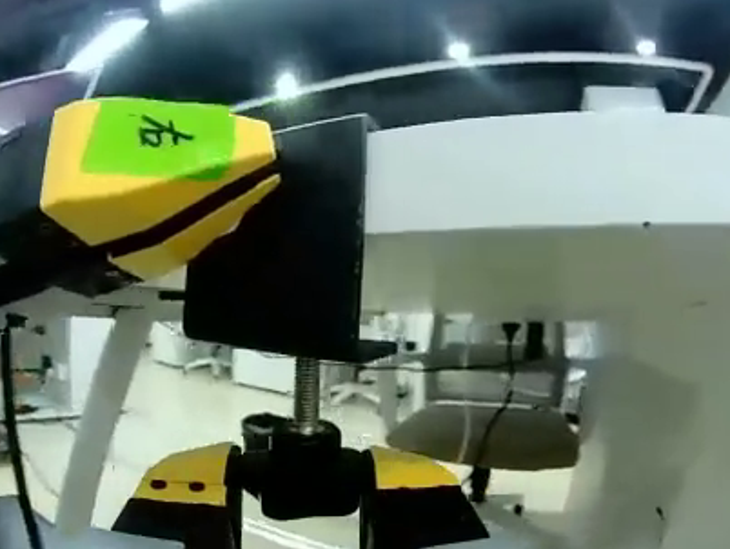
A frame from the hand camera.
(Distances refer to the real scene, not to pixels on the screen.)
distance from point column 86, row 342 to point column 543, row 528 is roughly 7.2 ft
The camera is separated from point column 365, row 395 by 9.7 ft.
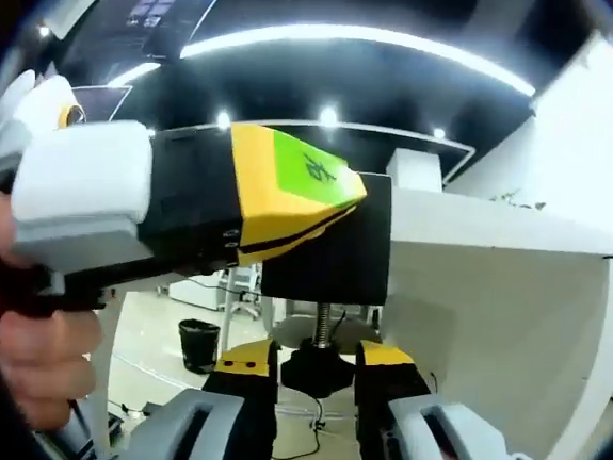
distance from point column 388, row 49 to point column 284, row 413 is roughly 10.1 ft
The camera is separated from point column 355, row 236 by 0.3 ft.
